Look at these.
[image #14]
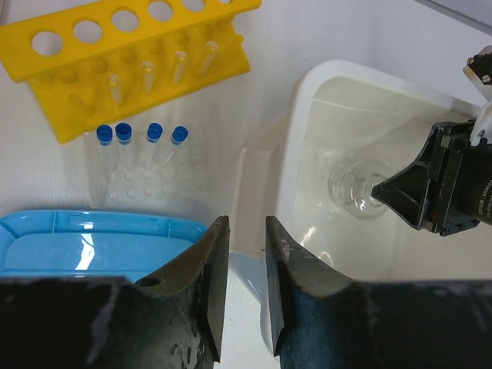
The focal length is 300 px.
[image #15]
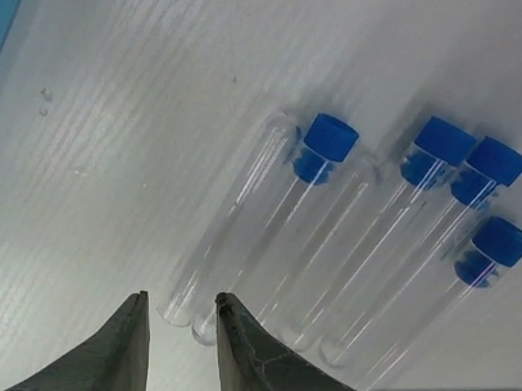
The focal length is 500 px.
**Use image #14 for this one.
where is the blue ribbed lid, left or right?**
left

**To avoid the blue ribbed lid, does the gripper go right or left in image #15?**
left

